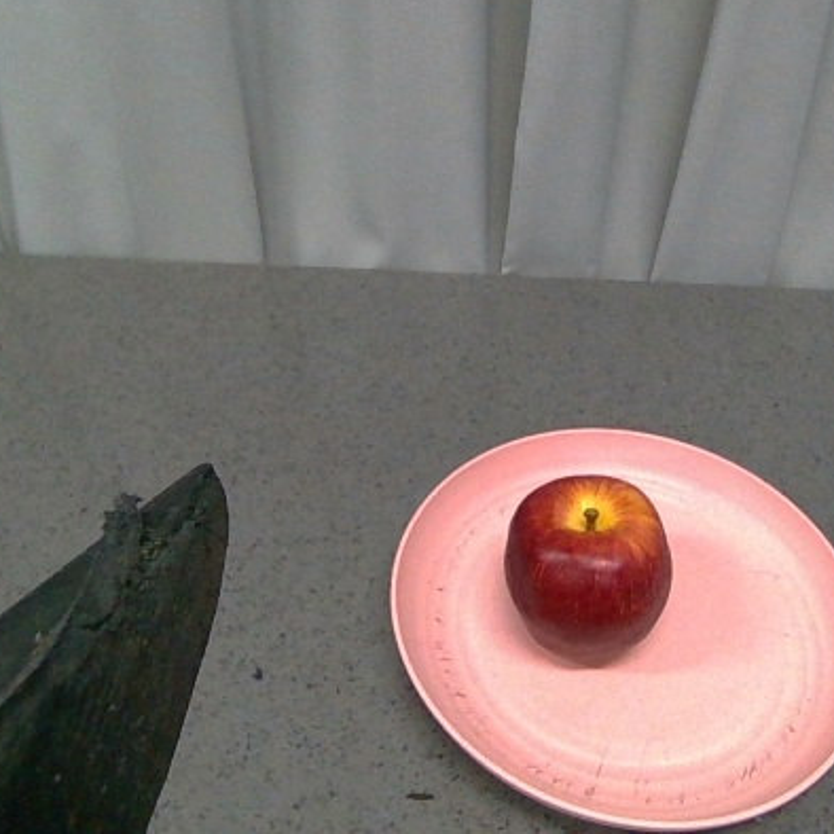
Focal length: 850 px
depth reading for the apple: 365 millimeters
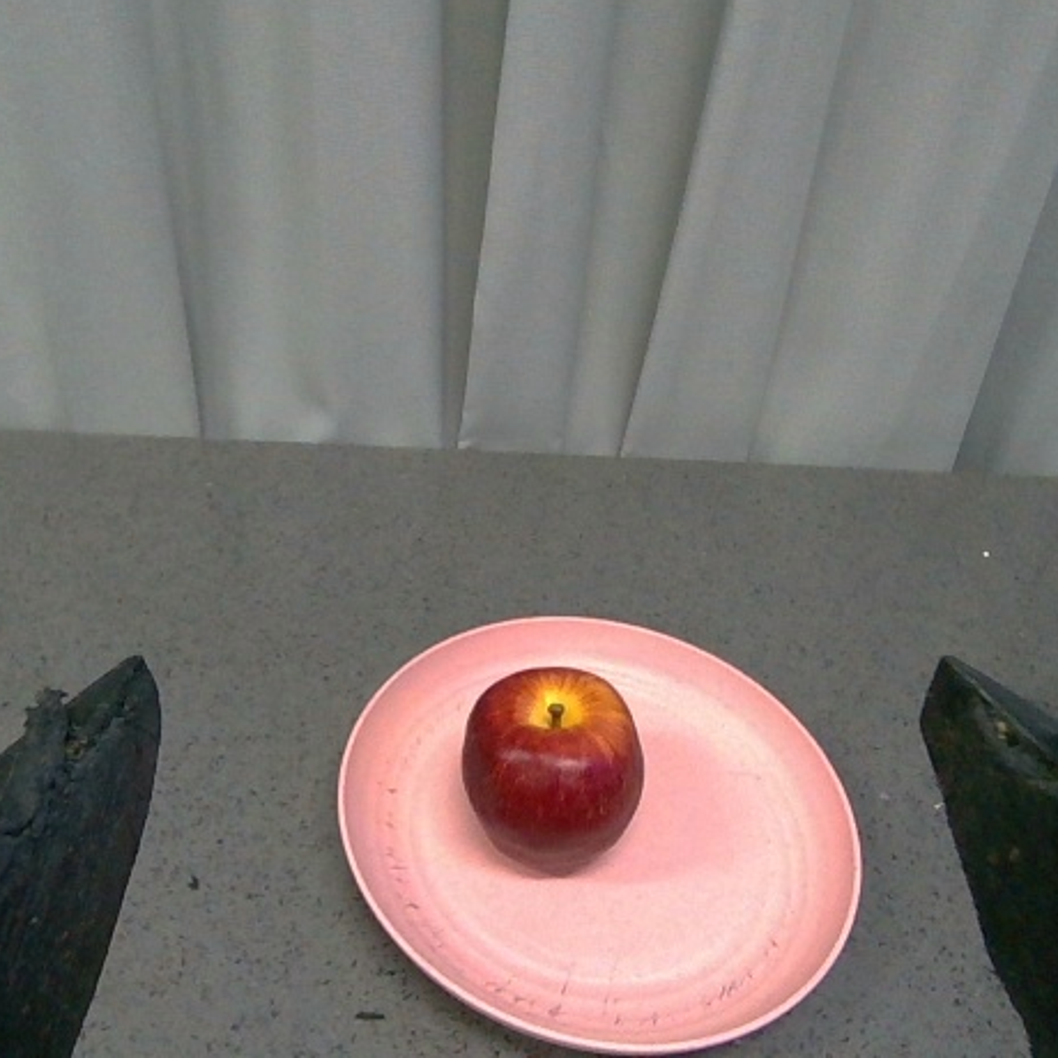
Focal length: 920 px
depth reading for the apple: 367 millimeters
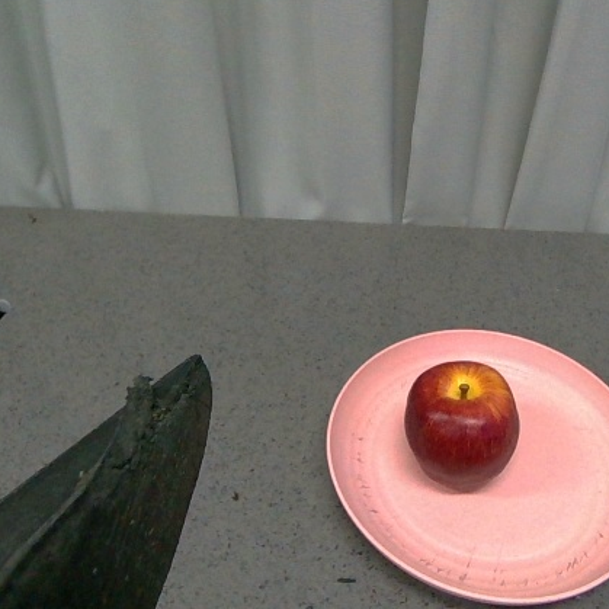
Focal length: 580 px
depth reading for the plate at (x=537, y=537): 375 millimeters
